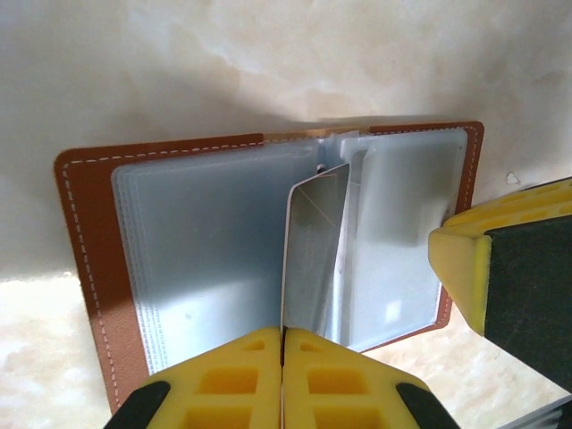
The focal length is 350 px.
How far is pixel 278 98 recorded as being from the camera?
0.377 ft

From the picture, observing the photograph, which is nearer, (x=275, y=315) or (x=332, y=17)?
(x=332, y=17)

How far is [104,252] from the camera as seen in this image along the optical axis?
10.3 centimetres

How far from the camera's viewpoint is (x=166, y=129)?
0.346 feet

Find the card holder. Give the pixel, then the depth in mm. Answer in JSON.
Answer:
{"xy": [90, 232], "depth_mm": 100}

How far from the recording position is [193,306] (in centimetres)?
11.9

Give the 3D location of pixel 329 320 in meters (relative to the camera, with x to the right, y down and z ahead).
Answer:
(0.019, 0.041, 0.139)

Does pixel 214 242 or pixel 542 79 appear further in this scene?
pixel 542 79

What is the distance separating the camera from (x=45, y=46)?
88 mm

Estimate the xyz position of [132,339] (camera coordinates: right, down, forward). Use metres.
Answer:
(-0.048, 0.040, 0.115)

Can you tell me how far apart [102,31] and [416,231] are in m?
0.128

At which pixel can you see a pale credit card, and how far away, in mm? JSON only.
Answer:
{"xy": [313, 251], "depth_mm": 118}

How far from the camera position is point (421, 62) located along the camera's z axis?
0.131 meters

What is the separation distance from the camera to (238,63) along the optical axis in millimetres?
107

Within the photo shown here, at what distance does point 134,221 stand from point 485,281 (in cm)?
11.0

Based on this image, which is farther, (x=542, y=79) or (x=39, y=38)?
(x=542, y=79)

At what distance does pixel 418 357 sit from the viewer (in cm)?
19.3

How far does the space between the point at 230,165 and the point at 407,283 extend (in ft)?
0.310

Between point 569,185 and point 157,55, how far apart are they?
0.148 m
